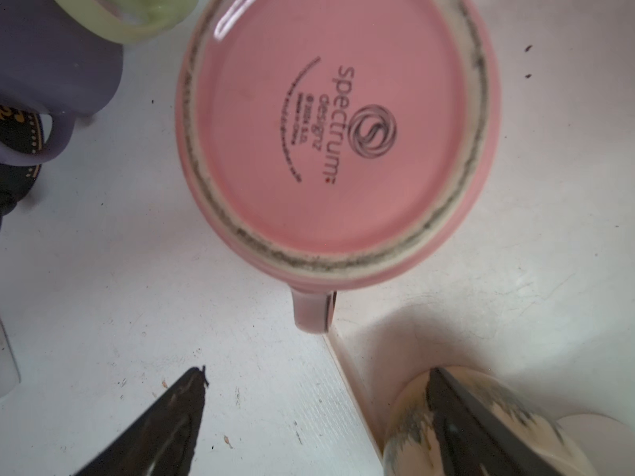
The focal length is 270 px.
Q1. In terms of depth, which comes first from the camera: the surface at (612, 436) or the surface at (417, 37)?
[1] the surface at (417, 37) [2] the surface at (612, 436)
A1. 1

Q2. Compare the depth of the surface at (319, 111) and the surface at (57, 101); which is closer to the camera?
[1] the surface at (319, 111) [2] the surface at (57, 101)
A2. 1

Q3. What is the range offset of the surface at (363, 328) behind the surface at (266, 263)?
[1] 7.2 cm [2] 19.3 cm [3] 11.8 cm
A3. 3

